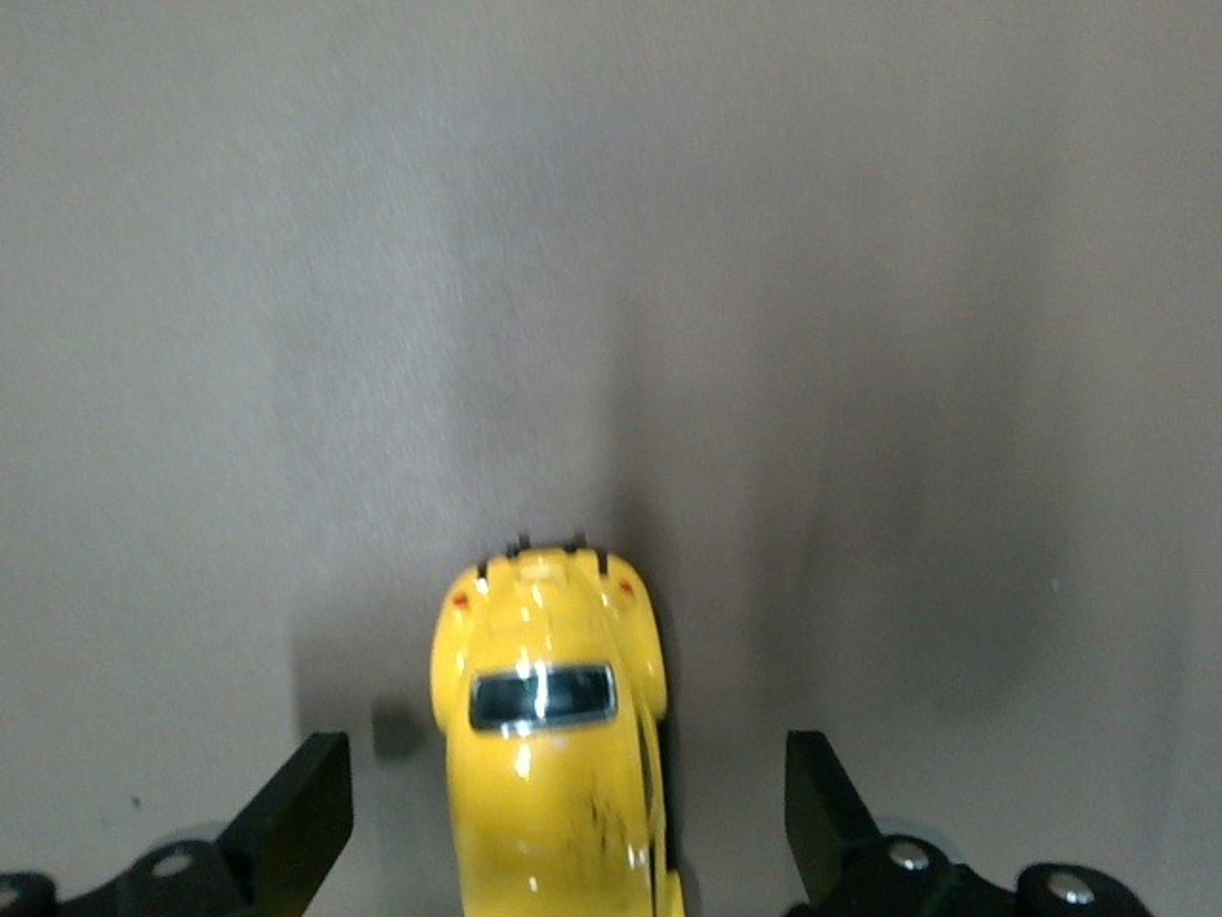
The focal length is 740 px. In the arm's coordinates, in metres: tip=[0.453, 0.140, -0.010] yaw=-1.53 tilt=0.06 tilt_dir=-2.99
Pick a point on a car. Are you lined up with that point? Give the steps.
Car: at (556, 734)
Going straight down, the gripper lands at: (570, 746)
Offset right in the picture ≈ 0.000 m
Offset up in the picture ≈ 0.021 m
Picture right, in the arm's axes = (cos(yaw), sin(yaw)) = (cos(-1.53), sin(-1.53)) = (0.041, -0.999)
Picture up, in the arm's axes = (-sin(yaw), cos(yaw)) = (0.999, 0.041)
Move = offset right × picture right + offset up × picture up = 0.000 × (0.041, -0.999) + 0.021 × (0.999, 0.041) = (0.021, 0.001) m
Goal = tip + move = (0.453, 0.140) + (0.021, 0.001) = (0.474, 0.141) m
Distance to move = √(0.021² + 0.001²) = 0.021 m
Lined up (within 0.02 m)? 0.021 ≥ 0.02, so no
